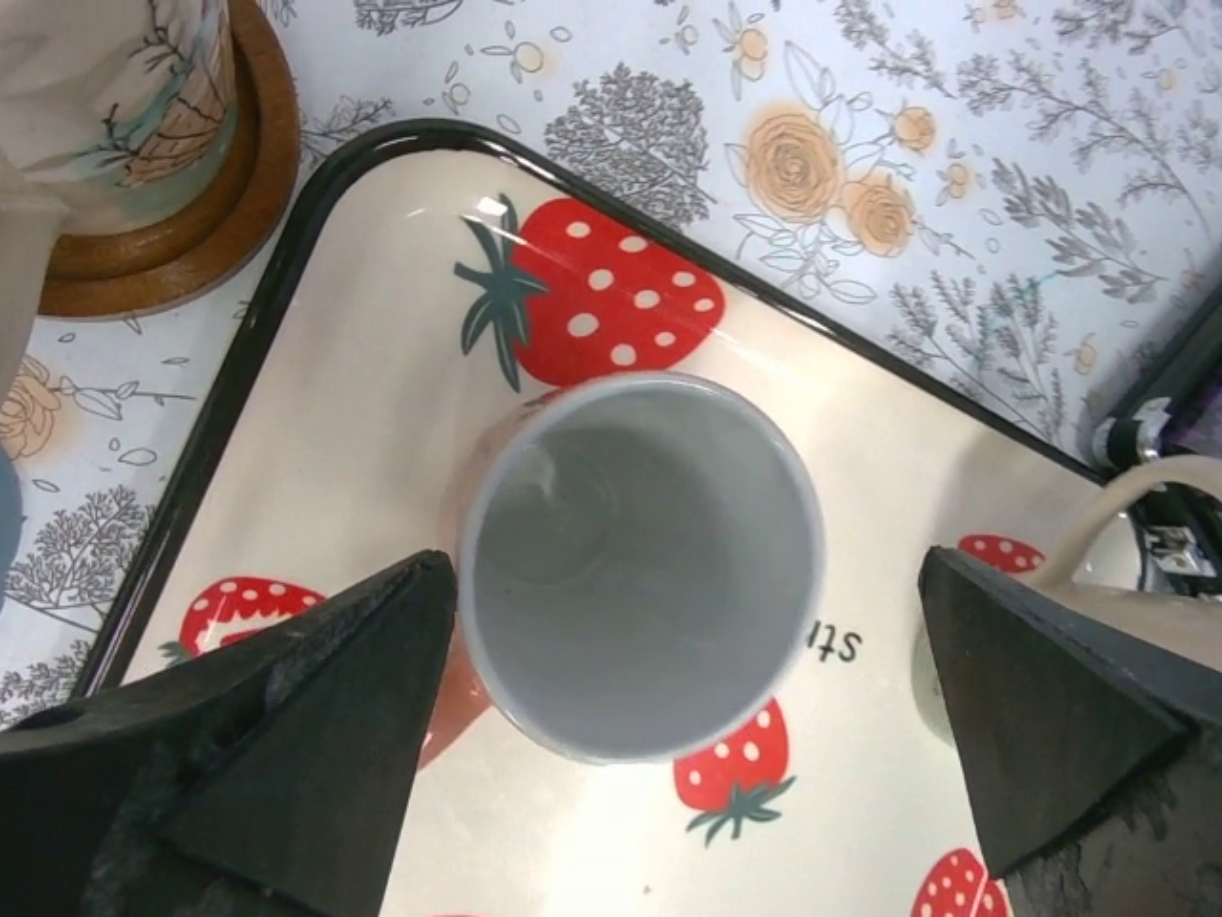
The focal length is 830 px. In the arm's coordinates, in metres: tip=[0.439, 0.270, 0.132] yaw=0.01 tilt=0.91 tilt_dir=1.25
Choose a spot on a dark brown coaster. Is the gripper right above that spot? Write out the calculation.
Dark brown coaster: pixel (128, 272)
Going straight down, the gripper lands at: (557, 521)
Error right in the picture ≈ -0.109 m
Error up in the picture ≈ 0.068 m
Picture right, in the arm's axes = (cos(yaw), sin(yaw)) = (cos(0.01), sin(0.01)) = (1.000, 0.010)
Picture up, in the arm's axes = (-sin(yaw), cos(yaw)) = (-0.010, 1.000)
Move = error right * picture right + error up * picture up = -0.109 * (1.000, 0.010) + 0.068 * (-0.010, 1.000) = (-0.110, 0.067) m
Goal = tip + move = (0.439, 0.270) + (-0.110, 0.067) = (0.329, 0.337) m
Length of the move = sqrt((-0.110)^2 + 0.067^2) = 0.129 m
Lined up (within 0.02 m)? 0.129 >= 0.02, so no
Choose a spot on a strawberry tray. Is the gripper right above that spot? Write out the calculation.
Strawberry tray: pixel (382, 362)
Going straight down, the gripper lands at: (557, 521)
Error right in the picture ≈ -0.047 m
Error up in the picture ≈ 0.046 m
Picture right, in the arm's axes = (cos(yaw), sin(yaw)) = (cos(0.01), sin(0.01)) = (1.000, 0.010)
Picture up, in the arm's axes = (-sin(yaw), cos(yaw)) = (-0.010, 1.000)
Move = error right * picture right + error up * picture up = -0.047 * (1.000, 0.010) + 0.046 * (-0.010, 1.000) = (-0.047, 0.046) m
Goal = tip + move = (0.439, 0.270) + (-0.047, 0.046) = (0.392, 0.316) m
Length of the move = sqrt((-0.047)^2 + 0.046^2) = 0.066 m
Lined up (within 0.02 m)? 0.066 >= 0.02, so no
